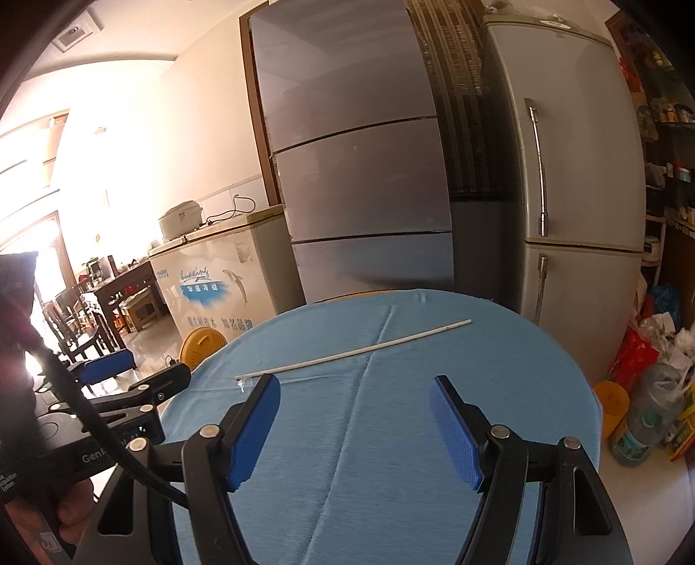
<question>In this picture, how far from the camera is pixel (355,521) (mm)?</question>
<answer>Around 245 mm</answer>
<question>what is distance of pixel (512,488) to the camera
Measure in mm.</question>
<answer>Around 49 mm</answer>
<question>Camera-to-pixel (403,211) range (mm)?</question>
<answer>Around 654 mm</answer>
<question>Is pixel (328,232) out past 1400 mm from the camera?</question>
<answer>No</answer>
<question>How far into the scene is pixel (392,507), counting from the camera (mm)?</question>
<answer>Around 256 mm</answer>
